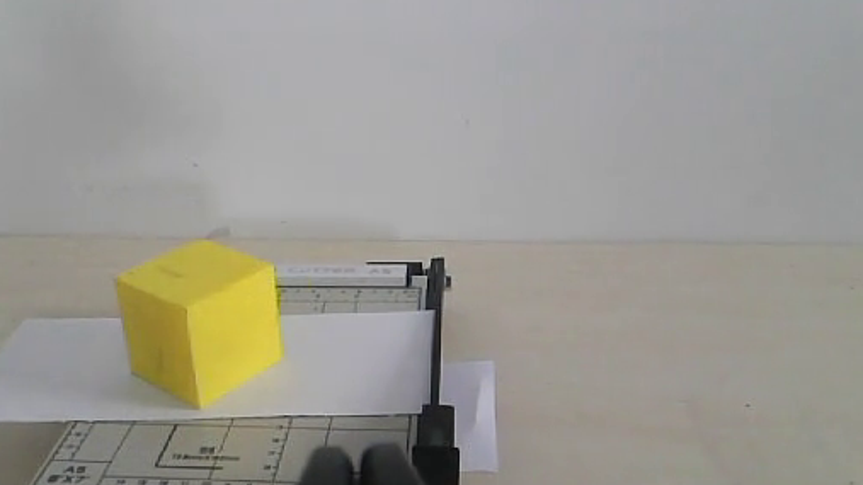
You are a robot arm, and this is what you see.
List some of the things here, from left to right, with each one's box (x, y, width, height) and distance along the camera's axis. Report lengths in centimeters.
- yellow cube: [116, 240, 167, 168]; 41.6 cm
- white paper sheet: [441, 361, 58, 110]; 50.3 cm

